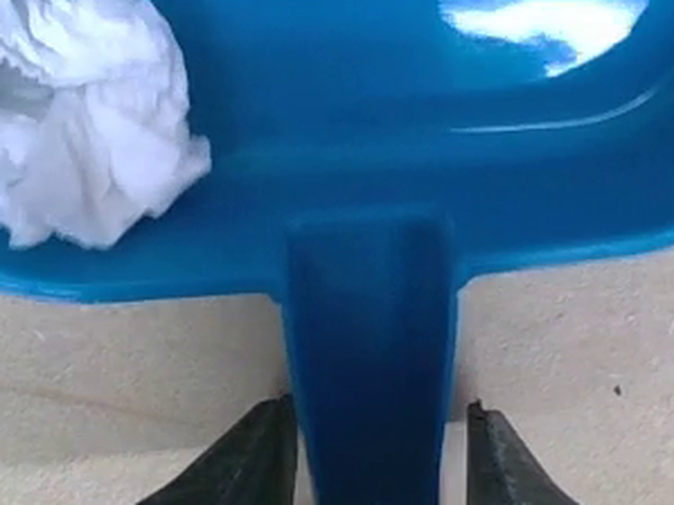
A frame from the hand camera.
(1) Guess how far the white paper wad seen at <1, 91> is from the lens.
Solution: 11.2 cm
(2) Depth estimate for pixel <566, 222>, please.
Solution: 11.7 cm
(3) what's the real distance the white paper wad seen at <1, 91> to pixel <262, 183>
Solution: 3.3 cm
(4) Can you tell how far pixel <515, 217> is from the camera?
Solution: 11.9 cm
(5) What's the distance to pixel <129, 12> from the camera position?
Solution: 11.1 cm
